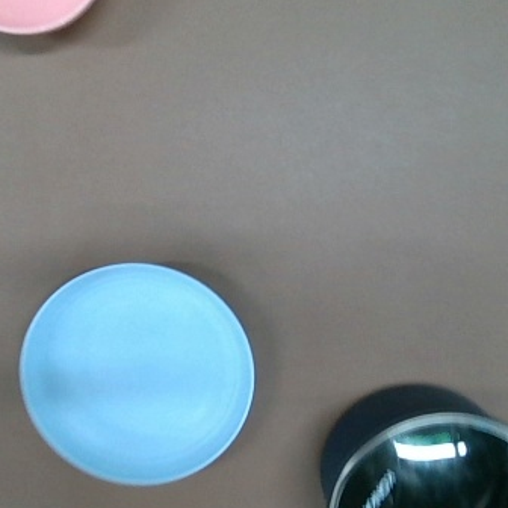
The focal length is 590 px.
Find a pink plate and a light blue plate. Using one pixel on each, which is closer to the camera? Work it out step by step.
Pink plate: at (5, 2), depth: about 44.5 cm
Light blue plate: at (139, 369), depth: about 51.4 cm
Comparison: 44.5 < 51.4
Answer: pink plate
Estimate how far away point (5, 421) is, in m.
0.54
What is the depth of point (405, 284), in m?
0.48
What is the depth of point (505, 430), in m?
0.42
